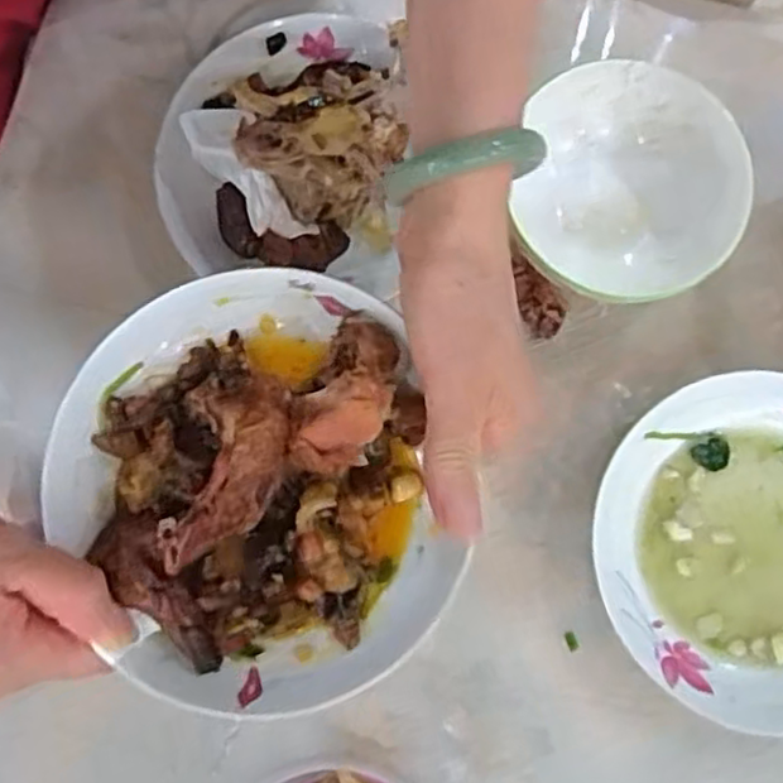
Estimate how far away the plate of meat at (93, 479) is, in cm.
32.7
